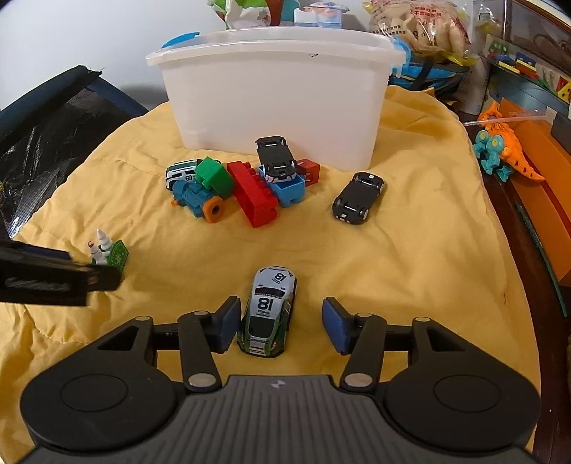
Determine whether the surface at 167,141 is positioned at a distance of less than 60 centimetres from the camera.
[a] No [b] Yes
[b] Yes
Of the surface at 158,102 and the surface at 294,237, which sits deeper in the scene?
[a] the surface at 294,237 [b] the surface at 158,102
[b] the surface at 158,102
Is the surface at 189,184 at less than 60 centimetres from the camera?
[a] No [b] Yes
[b] Yes
What distance separates the surface at 333,249 from the camera?
[a] 4.6 centimetres [b] 20.4 centimetres [c] 9.7 centimetres [d] 2.2 centimetres
[b] 20.4 centimetres
I'd like the distance from the camera to the surface at 398,216.
[a] 21.8 centimetres [b] 42.5 centimetres
[a] 21.8 centimetres
